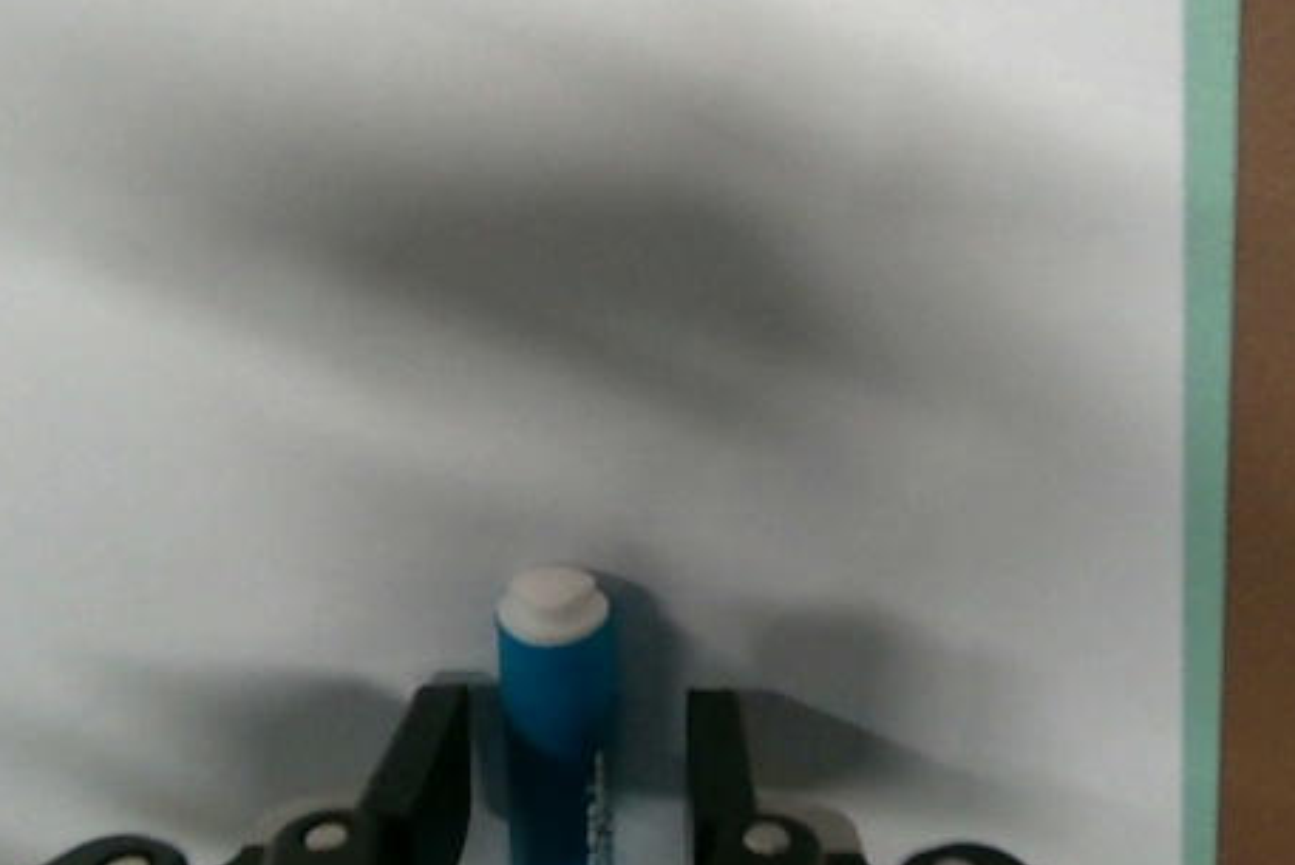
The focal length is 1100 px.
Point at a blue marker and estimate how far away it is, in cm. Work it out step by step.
Location: (556, 639)
Opposite edges: (508, 801), (610, 801)
Apparent span = 610 - 508 = 102 px
Physical span ≈ 1.4 cm
Distance = focal length × physical span / apparent span = 1100 × 1.4 / 102 = 15.1 cm
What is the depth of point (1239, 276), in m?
0.148
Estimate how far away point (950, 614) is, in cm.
16.0
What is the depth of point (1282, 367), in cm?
15.2
